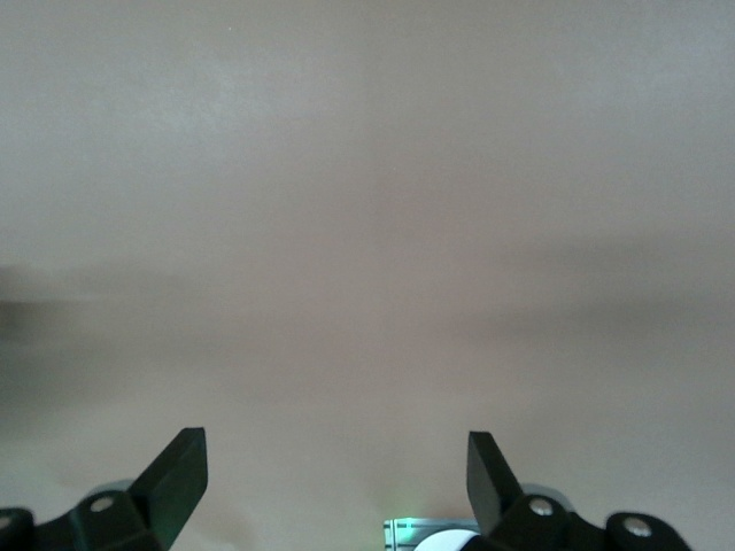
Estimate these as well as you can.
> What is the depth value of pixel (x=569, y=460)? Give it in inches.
24.0
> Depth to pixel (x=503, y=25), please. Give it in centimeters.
47.4
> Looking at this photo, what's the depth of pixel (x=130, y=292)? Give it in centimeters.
58.9
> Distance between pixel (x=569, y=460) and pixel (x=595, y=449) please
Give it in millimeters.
38
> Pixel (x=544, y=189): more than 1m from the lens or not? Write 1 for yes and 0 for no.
0
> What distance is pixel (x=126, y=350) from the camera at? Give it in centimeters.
61.3
